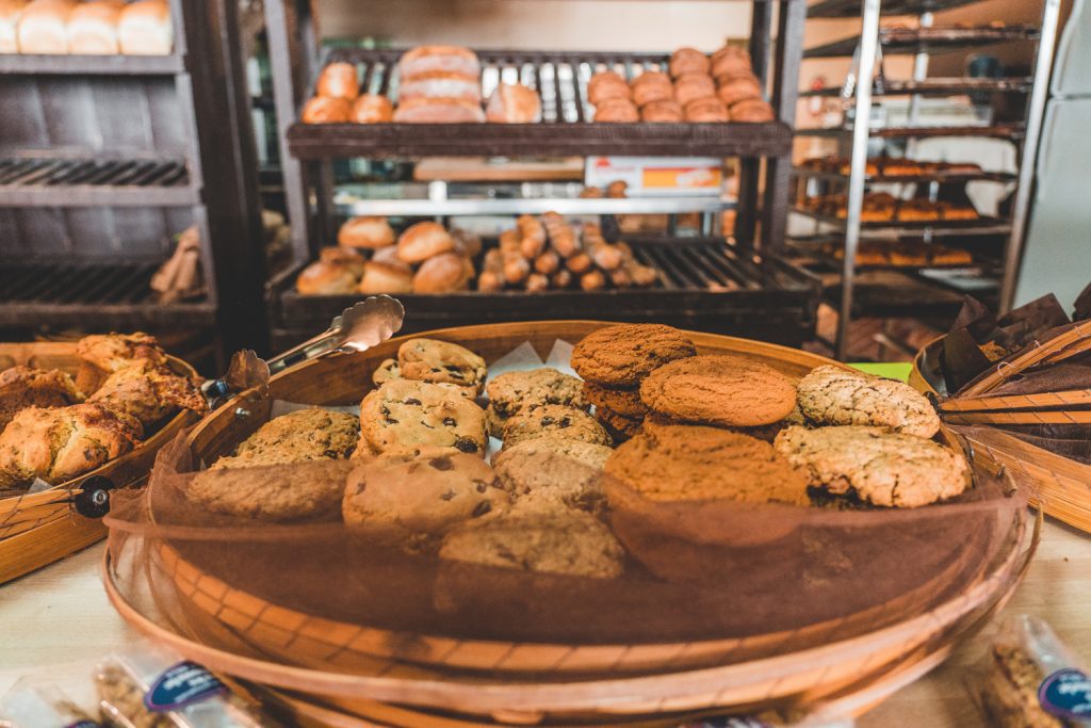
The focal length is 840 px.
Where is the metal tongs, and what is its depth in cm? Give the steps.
Position in the image: (325, 344)
Opposite edges: (206, 397), (402, 307)
Apparent size = sqrt((402 - 206)^2 + (397 - 307)^2) = 216 px
Real size: about 14.9 cm
Depth = focal length * real size / apparent size = 840 * 14.9 / 216 = 57.9 cm
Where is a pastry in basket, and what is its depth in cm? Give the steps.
Position in the image: (706, 466)
Opposite edges: (612, 455), (804, 482)
Apparent size = sqrt((804 - 612)^2 + (482 - 455)^2) = 194 px
Real size: about 8.9 cm
Depth = focal length * real size / apparent size = 840 * 8.9 / 194 = 38.5 cm
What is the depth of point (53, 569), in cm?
45.6
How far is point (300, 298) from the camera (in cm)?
81.9
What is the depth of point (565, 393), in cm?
53.4
